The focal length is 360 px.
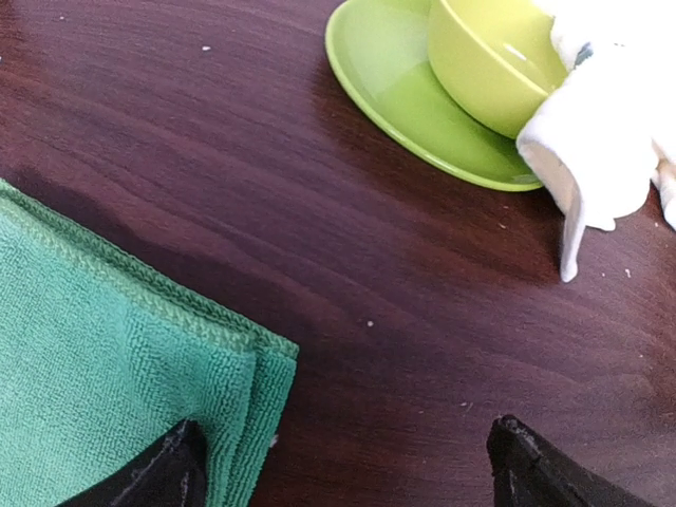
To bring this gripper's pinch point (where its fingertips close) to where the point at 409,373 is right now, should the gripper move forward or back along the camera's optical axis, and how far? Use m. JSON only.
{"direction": "forward", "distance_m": 0.032}

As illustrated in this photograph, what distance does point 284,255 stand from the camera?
0.419 feet

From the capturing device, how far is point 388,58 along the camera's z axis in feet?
0.56

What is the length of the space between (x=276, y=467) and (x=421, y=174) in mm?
132

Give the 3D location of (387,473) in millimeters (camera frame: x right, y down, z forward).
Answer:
(15, 78, 109)

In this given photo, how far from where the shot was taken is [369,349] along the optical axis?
4.87 inches

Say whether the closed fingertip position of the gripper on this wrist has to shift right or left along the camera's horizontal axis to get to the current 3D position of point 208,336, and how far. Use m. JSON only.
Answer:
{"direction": "left", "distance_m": 0.042}

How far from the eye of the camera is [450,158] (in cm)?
14.7

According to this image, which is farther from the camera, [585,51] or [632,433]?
[632,433]

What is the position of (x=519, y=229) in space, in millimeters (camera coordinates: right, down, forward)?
(87, -11, 163)

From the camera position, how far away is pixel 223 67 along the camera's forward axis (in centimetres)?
15.2

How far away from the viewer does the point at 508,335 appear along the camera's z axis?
0.462 feet

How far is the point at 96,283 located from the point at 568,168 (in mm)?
160

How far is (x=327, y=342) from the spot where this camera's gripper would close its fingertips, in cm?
3.7

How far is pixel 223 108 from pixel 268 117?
0.069 feet

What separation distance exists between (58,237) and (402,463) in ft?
0.48

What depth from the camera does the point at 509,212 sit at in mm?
165

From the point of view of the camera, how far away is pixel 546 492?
2.33 inches

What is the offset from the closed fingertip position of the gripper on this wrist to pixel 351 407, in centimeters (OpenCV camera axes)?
(0.1, -0.1, 2.3)

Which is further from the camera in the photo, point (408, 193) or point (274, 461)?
point (408, 193)

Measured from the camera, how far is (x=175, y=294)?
0.11m

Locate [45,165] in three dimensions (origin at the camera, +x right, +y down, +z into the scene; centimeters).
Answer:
(-12.6, -3.6, 11.2)

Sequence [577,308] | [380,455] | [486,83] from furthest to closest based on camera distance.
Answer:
[577,308] → [486,83] → [380,455]

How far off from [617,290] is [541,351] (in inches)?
3.30

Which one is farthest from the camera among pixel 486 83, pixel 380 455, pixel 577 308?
pixel 577 308
